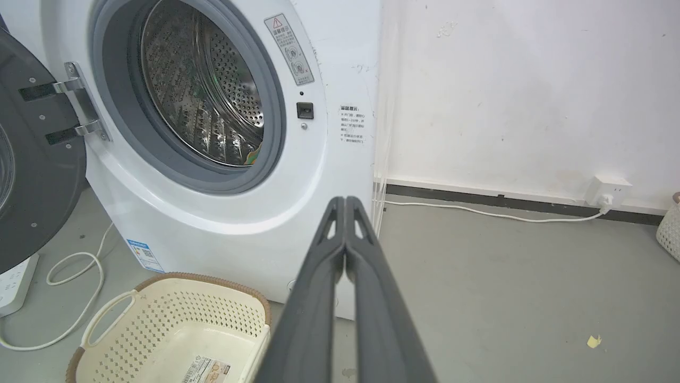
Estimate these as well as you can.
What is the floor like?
The floor is plain, smooth and grey.

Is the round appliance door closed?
No, the round door is swung open.

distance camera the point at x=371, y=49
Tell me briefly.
I'd say 27.4 centimeters.

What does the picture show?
A gripper points toward an open white front-loading washing machine, with a cream plastic basket on the floor in front of it and a white cord running along the wall to the right.

